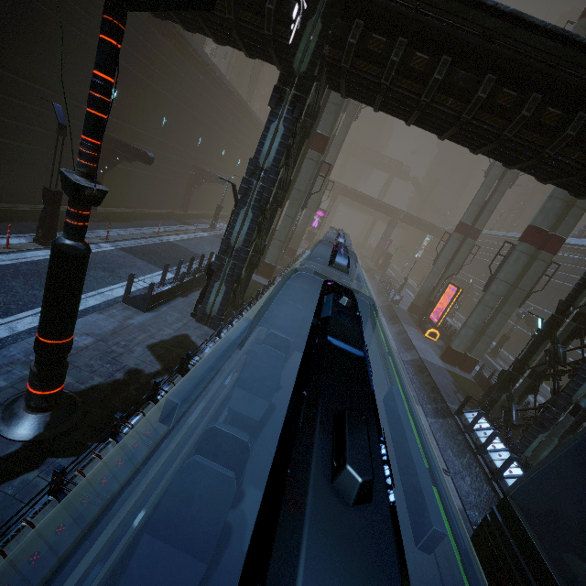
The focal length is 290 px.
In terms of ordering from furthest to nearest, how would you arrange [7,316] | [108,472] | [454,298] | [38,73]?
[454,298], [38,73], [7,316], [108,472]

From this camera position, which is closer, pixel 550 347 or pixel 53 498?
pixel 53 498

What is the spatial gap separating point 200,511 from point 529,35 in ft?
39.1

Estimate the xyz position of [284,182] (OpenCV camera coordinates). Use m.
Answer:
(-0.37, -4.69, 12.45)

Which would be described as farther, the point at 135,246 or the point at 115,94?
the point at 115,94

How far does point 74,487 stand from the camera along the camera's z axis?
4.69 meters

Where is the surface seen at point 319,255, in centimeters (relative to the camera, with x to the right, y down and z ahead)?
(124, -180, 1391)

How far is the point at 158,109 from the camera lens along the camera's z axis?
73.3 ft

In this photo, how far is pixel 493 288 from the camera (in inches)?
744

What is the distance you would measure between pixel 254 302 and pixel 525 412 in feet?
49.2

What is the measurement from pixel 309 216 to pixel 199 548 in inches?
1166

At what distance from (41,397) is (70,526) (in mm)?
2582

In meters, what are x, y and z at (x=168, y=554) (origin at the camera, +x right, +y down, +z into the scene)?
(-0.89, 1.87, 2.09)

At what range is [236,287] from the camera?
12.5 metres

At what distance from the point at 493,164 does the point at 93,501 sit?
3415cm

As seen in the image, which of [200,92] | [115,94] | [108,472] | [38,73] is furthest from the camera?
[200,92]

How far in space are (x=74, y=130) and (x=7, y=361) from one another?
614 inches

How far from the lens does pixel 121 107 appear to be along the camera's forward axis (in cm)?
1917

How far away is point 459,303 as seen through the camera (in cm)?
3812

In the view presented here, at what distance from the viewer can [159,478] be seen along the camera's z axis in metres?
3.95

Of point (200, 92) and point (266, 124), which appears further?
point (200, 92)

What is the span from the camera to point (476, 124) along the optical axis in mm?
9125

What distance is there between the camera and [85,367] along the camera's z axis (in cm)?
777
